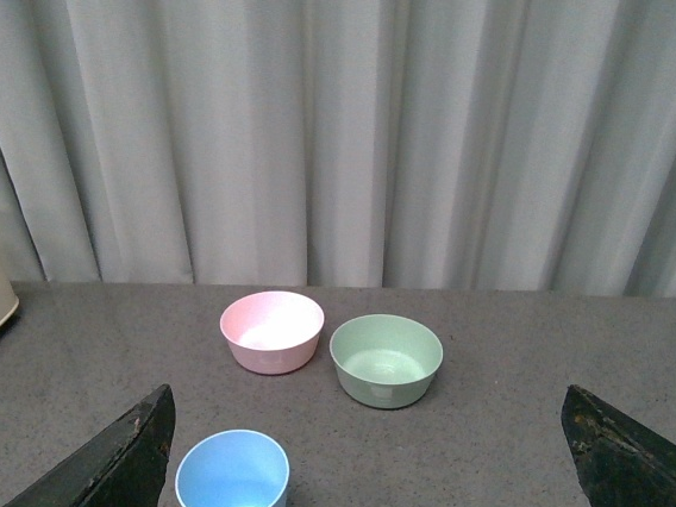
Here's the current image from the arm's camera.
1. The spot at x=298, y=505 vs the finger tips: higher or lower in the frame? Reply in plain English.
In the frame, the spot at x=298, y=505 appears lower than the finger tips.
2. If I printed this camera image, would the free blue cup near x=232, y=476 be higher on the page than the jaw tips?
No.
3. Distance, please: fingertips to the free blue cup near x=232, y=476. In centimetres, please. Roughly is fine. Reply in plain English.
Measured from the fingertips, the free blue cup near x=232, y=476 is 31 cm away.
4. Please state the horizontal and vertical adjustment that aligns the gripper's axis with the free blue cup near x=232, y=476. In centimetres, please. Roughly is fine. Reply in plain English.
Aligning the claw with the free blue cup near x=232, y=476 in gripper coordinates takes 8 cm to the left and 24 cm down.
